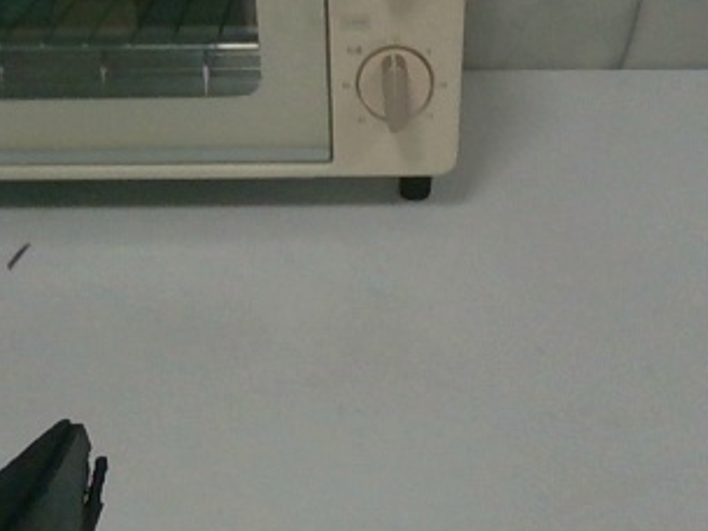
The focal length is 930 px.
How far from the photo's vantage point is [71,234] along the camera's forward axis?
53.3 cm

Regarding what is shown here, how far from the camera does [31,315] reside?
1.534 feet

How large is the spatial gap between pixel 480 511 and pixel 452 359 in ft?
0.283

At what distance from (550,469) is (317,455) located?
0.315ft

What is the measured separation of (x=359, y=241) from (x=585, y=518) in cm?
21.4

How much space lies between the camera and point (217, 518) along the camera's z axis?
0.368 metres

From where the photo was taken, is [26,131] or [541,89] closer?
[26,131]

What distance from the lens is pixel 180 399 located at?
0.414m

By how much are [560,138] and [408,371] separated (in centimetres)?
30.9

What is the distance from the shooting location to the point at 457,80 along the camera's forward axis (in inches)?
19.06

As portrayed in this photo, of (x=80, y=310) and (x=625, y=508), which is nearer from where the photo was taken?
(x=625, y=508)

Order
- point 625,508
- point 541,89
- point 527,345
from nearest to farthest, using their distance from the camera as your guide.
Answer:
1. point 625,508
2. point 527,345
3. point 541,89

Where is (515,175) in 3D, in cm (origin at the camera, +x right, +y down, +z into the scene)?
(10.8, -6.0, 61.7)

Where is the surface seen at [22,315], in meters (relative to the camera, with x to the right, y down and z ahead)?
(-0.167, 0.025, 0.468)

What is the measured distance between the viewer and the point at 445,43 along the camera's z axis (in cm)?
47.4

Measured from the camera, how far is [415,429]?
399 mm

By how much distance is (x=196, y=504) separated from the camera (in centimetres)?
37.3

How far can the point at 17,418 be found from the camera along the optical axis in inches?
16.01

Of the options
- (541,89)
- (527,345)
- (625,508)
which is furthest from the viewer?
(541,89)

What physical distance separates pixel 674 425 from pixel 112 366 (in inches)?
9.98

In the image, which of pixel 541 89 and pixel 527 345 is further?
pixel 541 89

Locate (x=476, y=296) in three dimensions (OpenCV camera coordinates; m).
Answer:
(0.063, 0.016, 0.481)

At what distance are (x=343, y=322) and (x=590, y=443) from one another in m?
0.132
